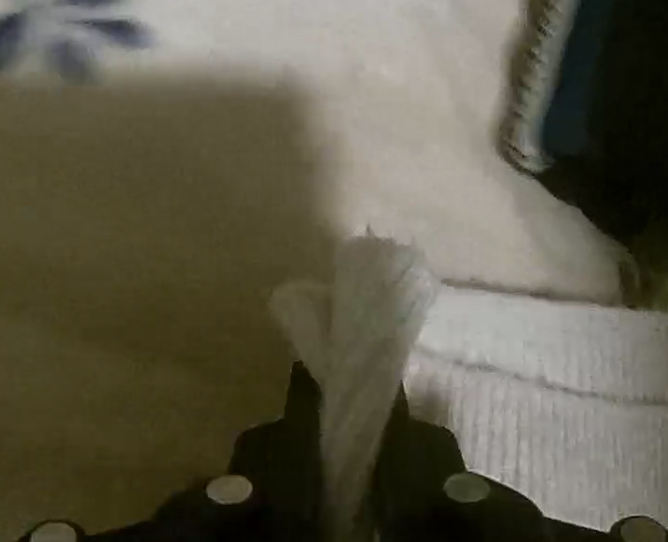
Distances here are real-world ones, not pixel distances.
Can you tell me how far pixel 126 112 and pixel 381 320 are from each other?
0.257ft

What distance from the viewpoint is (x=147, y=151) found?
0.430ft

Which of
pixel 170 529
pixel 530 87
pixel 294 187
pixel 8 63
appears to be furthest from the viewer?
pixel 530 87

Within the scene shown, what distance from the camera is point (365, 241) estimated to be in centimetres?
14.8

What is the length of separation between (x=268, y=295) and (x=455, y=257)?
0.063 metres

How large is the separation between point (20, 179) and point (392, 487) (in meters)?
0.101

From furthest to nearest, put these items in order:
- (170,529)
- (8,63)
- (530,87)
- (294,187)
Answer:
1. (530,87)
2. (294,187)
3. (8,63)
4. (170,529)

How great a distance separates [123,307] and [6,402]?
3.5 cm

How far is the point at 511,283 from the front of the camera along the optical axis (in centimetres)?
18.3

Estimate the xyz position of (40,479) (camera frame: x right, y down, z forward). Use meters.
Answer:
(-0.064, 0.047, 0.108)

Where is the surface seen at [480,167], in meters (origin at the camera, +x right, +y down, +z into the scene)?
(0.048, -0.034, 0.183)

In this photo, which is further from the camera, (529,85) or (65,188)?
(529,85)

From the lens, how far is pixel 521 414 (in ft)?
0.515

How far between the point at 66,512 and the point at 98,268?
0.056 metres

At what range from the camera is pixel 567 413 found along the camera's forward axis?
0.163 metres

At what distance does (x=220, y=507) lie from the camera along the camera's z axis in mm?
77

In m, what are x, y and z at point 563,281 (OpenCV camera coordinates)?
(0.083, 0.005, 0.196)

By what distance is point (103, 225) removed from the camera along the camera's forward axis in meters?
0.124

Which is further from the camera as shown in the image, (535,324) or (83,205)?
(535,324)

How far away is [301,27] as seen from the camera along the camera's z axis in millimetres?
157

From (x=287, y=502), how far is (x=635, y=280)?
0.646ft

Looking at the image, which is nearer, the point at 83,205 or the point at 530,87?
the point at 83,205

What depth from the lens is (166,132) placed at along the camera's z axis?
134 millimetres
